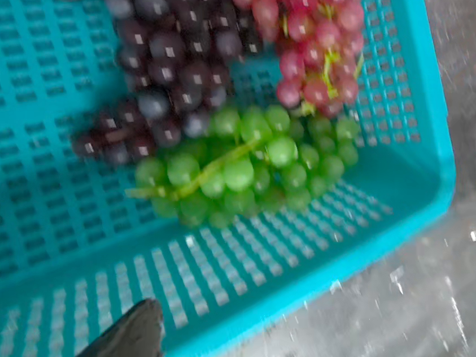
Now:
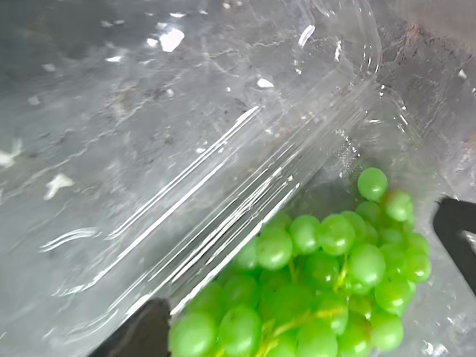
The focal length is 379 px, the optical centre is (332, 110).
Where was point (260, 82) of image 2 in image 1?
[425, 239]
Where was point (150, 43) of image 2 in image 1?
hidden
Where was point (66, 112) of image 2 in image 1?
hidden
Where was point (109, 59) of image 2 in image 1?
hidden
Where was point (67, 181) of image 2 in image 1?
[340, 282]
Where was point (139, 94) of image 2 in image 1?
hidden
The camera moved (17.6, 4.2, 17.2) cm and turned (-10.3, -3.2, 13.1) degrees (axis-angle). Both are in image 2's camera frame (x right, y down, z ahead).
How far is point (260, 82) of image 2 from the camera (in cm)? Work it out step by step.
Match in image 1: (425, 239)
Lens distortion: small, but non-square pixels can throw off triangulation
Depth by eye ≈ 22.2 cm
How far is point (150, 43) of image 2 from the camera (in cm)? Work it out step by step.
Match in image 1: hidden, so can't triangulate
Depth by eye ≈ 19.6 cm
